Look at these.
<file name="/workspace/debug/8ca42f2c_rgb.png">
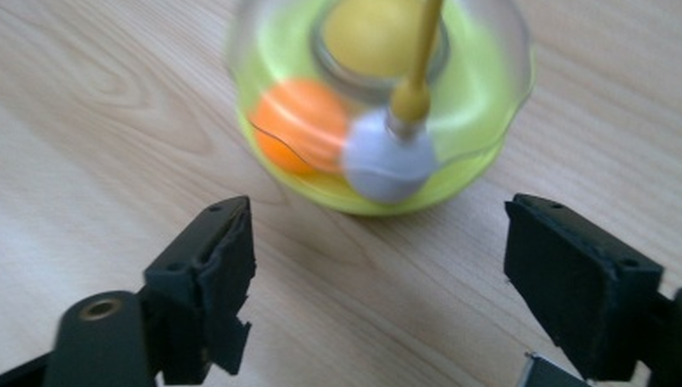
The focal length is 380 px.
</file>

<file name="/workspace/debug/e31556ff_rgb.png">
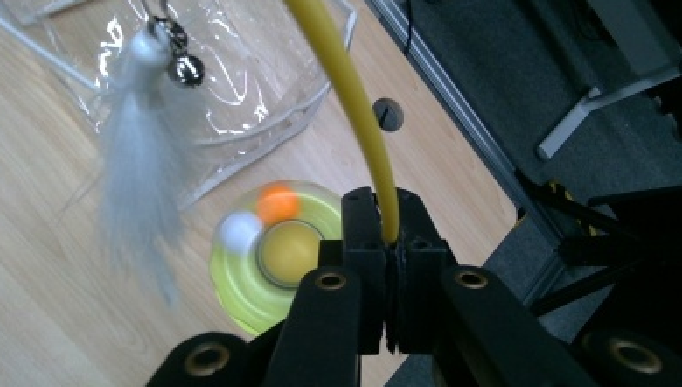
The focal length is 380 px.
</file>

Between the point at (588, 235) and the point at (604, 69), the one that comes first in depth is the point at (588, 235).
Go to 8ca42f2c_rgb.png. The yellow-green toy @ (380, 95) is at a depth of 0.095 m.
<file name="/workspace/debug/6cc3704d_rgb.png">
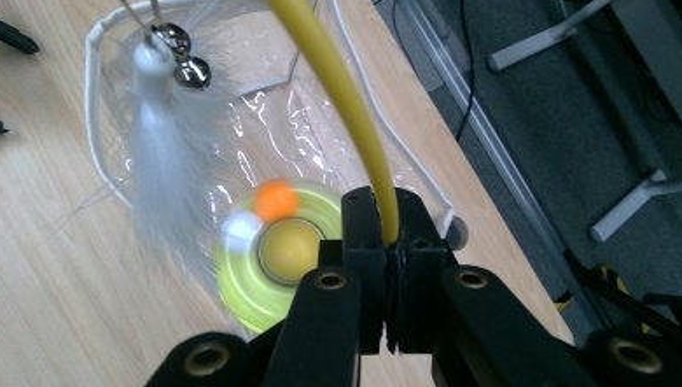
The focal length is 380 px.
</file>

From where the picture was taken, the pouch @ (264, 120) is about 0.471 m away.
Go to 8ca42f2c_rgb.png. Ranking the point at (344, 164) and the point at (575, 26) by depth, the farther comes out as the point at (575, 26).
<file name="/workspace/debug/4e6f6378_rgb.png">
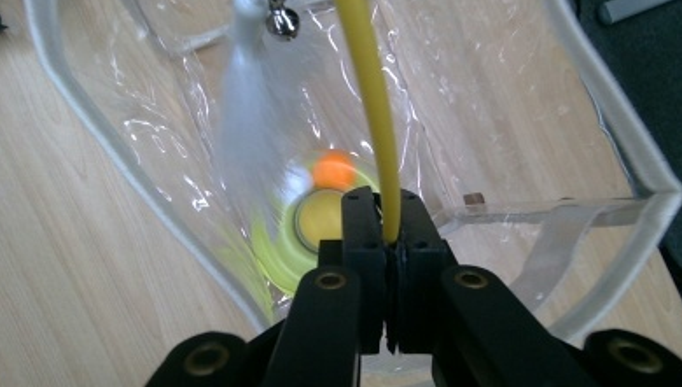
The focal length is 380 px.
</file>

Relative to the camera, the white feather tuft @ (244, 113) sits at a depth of 0.330 m.
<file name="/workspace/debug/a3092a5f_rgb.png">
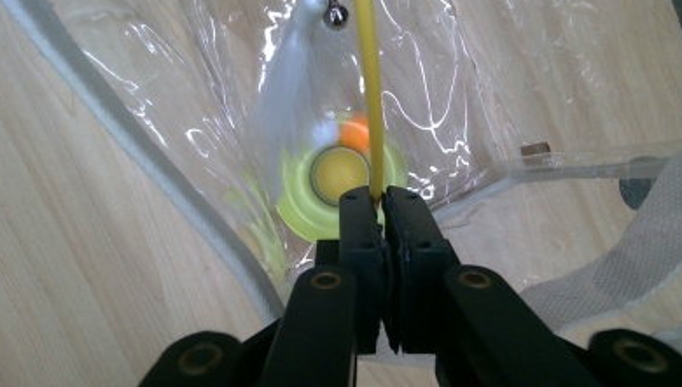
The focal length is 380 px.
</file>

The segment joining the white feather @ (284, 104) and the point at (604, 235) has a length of 0.284 m.
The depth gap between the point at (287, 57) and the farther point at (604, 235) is 0.043 m.
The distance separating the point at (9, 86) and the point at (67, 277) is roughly 0.135 m.
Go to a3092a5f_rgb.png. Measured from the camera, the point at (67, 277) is 0.266 m away.
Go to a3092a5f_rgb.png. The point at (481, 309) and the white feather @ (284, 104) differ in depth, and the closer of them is the point at (481, 309).
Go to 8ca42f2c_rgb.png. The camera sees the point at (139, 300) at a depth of 0.064 m.
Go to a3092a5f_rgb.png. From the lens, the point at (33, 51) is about 0.260 m away.
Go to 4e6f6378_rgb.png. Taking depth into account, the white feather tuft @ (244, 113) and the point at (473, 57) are 0.229 m apart.
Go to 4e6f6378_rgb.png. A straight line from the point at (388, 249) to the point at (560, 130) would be 0.381 m long.
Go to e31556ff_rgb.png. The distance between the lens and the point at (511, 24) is 1.584 m.
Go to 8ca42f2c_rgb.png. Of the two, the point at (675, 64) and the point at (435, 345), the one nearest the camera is the point at (435, 345).
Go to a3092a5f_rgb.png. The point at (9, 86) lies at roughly 0.258 m from the camera.
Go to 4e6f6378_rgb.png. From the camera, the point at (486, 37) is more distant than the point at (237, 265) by 0.055 m.
